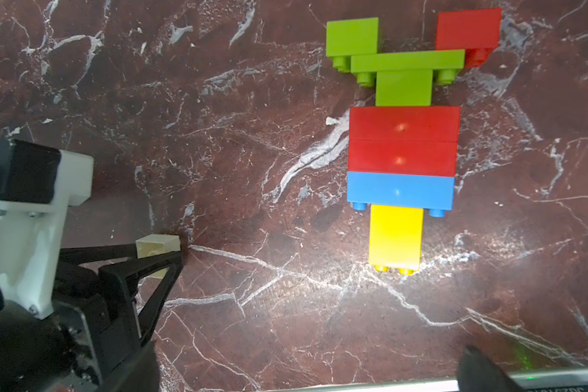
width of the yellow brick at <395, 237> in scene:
3 cm
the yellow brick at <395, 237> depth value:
20 cm
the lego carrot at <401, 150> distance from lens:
19 cm
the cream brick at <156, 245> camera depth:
28 cm
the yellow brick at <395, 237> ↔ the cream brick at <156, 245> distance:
21 cm
